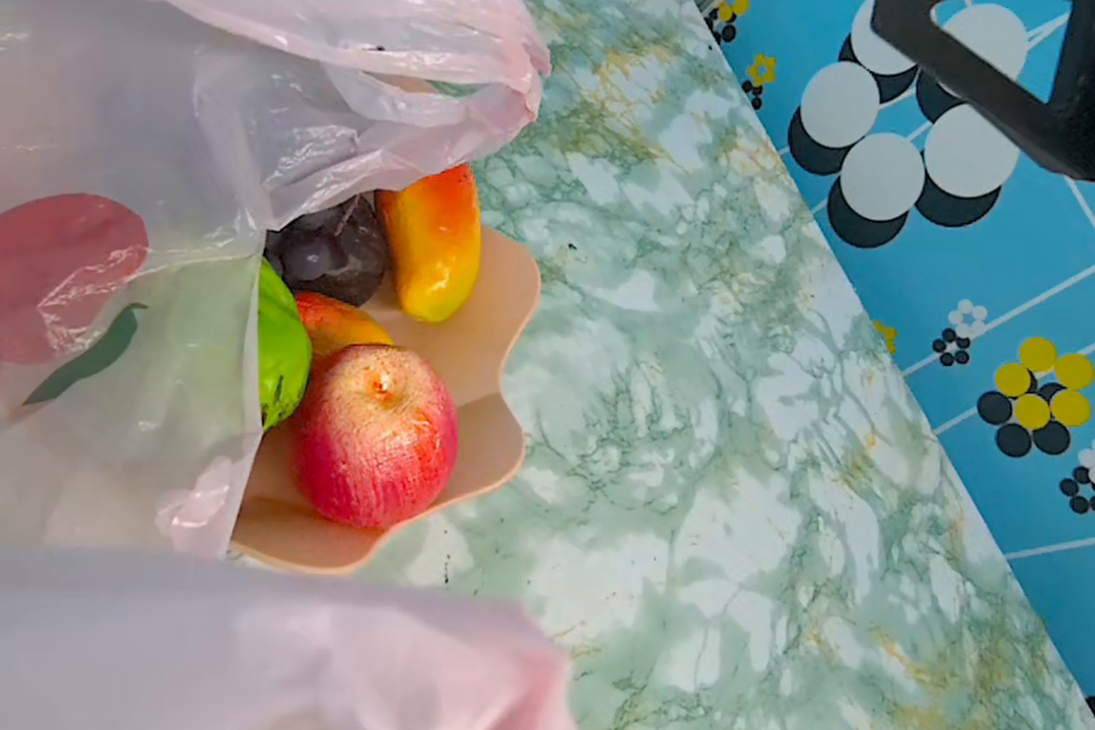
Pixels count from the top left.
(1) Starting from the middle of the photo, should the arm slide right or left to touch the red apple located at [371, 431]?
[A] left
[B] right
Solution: A
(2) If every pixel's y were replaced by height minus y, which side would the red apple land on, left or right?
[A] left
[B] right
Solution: A
